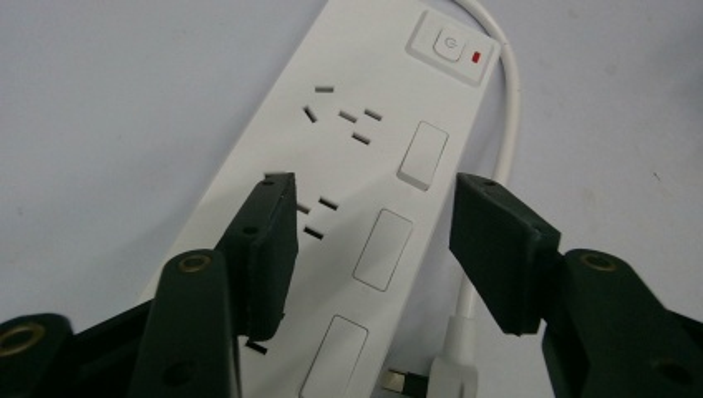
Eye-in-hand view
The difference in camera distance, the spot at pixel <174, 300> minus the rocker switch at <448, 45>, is -103 mm.
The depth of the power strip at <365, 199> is 141 mm.
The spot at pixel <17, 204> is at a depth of 143 mm.
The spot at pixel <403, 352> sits 150 mm from the camera.
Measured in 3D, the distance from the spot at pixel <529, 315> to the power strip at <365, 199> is 75 mm.
